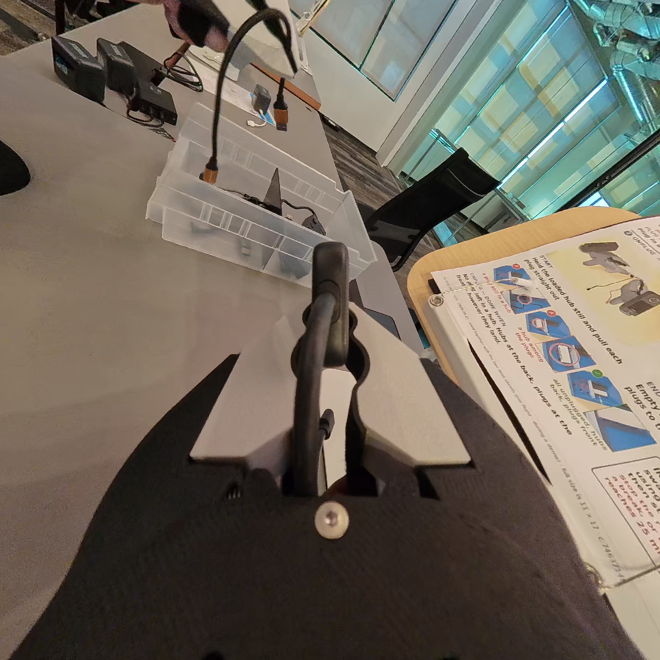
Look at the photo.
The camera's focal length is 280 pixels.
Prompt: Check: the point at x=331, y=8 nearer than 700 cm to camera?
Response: Yes

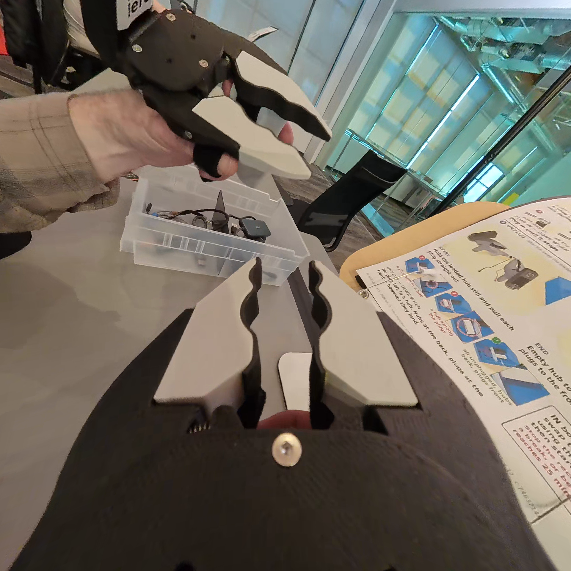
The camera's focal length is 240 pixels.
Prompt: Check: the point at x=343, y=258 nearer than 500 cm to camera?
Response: Yes

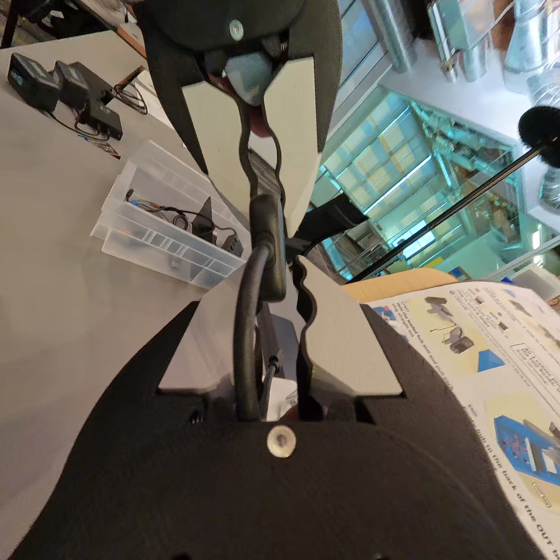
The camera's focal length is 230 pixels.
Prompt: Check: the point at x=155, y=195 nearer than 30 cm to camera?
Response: No

